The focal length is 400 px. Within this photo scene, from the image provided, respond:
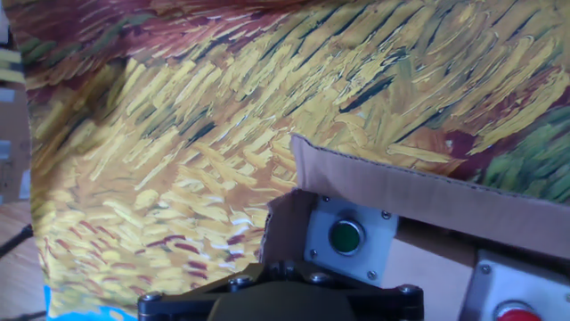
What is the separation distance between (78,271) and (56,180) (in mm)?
127

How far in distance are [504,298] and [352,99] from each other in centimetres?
22.4

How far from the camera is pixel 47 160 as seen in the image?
0.533 metres

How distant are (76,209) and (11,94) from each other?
3.377 ft

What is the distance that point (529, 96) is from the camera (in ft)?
1.202

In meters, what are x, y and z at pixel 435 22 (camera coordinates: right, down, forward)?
(0.143, -0.130, 0.393)

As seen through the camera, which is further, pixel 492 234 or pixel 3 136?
pixel 3 136

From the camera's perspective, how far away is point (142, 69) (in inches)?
20.04

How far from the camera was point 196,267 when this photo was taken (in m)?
0.483

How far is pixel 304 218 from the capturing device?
1.107ft

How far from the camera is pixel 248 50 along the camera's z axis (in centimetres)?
45.9

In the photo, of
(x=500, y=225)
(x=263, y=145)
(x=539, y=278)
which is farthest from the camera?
(x=263, y=145)

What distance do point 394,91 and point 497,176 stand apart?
0.407 ft

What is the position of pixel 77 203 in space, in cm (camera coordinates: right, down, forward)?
(-28.2, 6.3, 54.5)

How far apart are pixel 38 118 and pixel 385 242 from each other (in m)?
0.406

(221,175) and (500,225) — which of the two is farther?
(221,175)

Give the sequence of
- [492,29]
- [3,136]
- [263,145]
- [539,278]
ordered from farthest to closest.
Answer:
[3,136] > [263,145] > [492,29] > [539,278]

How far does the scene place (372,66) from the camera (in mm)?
413

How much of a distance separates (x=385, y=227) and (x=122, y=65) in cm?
38.9

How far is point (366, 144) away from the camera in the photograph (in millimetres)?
415

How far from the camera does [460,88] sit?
386mm

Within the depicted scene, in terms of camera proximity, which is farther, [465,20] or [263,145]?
[263,145]

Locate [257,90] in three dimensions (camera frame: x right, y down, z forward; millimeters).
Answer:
(-34, -75, 456)
